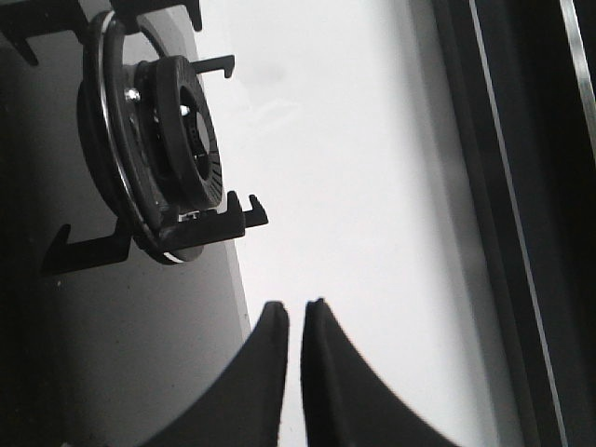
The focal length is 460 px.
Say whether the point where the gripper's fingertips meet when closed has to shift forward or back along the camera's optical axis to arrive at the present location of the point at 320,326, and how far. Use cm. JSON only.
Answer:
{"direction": "back", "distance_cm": 2.4}

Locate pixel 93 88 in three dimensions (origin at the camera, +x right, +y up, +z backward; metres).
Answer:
(-0.105, 0.060, -0.237)

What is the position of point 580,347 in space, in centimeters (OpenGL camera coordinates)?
(32.5, -16.5, -53.4)

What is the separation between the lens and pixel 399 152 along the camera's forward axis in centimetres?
59.8

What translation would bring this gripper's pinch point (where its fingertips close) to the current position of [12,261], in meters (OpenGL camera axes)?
(-0.103, 0.013, -0.051)

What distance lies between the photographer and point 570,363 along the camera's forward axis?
533 mm

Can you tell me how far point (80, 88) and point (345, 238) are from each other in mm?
402

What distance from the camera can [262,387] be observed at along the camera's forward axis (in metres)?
0.072

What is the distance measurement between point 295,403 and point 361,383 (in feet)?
0.114

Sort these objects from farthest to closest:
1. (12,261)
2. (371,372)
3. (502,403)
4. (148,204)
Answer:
(502,403) > (148,204) > (12,261) > (371,372)

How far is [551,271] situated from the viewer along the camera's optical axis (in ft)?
1.772

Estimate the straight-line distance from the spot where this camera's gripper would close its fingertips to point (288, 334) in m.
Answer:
0.028

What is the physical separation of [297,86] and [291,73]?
20 millimetres

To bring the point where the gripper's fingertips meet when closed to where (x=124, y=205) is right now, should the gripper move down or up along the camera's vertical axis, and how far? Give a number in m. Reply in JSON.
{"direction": "up", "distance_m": 0.033}

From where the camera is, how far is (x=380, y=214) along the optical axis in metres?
0.593

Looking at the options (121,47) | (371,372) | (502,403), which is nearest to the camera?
(371,372)

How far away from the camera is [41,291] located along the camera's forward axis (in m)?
0.179

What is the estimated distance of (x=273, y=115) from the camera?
0.608m

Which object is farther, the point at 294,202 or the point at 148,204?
the point at 294,202

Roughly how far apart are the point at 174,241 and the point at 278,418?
0.213 meters

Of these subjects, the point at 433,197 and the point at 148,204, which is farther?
the point at 433,197

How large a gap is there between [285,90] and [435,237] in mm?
274

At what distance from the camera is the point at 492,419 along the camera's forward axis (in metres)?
0.580

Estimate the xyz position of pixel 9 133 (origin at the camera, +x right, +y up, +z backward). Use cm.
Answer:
(-11.4, 2.8, -18.2)

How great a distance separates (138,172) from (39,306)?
0.288ft

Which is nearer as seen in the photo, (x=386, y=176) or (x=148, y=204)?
(x=148, y=204)

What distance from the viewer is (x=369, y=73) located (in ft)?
1.992
